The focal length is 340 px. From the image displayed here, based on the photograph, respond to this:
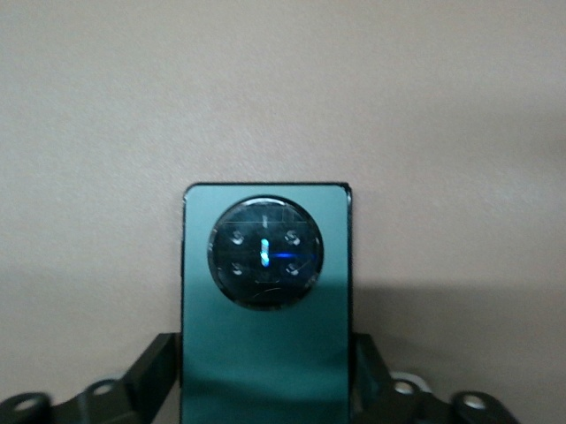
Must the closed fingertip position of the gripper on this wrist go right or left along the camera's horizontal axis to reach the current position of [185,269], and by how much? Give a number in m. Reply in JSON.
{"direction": "left", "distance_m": 0.029}

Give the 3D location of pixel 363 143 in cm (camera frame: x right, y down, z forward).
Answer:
(3.5, -3.3, 15.6)

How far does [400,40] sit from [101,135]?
14.6cm

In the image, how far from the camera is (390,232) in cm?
15.4

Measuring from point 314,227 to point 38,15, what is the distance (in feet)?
0.543

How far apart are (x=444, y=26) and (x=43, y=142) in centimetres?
19.4

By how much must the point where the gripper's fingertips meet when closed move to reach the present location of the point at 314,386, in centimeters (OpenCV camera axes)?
(2.1, 0.3, -3.4)

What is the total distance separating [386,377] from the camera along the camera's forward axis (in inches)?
4.49

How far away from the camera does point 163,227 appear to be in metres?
0.156

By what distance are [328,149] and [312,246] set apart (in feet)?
0.163

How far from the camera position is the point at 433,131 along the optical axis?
0.156 metres

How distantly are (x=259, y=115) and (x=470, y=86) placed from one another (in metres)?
0.098

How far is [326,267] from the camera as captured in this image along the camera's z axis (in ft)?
0.435

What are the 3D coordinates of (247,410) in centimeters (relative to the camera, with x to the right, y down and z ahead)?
(-1.5, 7.4, 13.0)

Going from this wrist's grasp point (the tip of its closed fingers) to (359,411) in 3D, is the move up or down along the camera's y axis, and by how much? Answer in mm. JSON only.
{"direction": "down", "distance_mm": 18}

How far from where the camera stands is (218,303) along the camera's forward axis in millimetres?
132

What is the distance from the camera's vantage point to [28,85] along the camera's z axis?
16.1cm

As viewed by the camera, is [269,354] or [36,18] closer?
[269,354]

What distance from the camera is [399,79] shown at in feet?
0.514

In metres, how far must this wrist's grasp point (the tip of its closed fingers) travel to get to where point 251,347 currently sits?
0.036

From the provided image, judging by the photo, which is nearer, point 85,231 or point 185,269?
point 185,269

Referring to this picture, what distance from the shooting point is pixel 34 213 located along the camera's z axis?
6.20 inches

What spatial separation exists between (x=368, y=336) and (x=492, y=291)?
0.059 metres

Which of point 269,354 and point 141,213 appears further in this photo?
point 141,213

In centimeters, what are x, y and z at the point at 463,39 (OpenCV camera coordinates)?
(8.3, -8.2, 15.8)
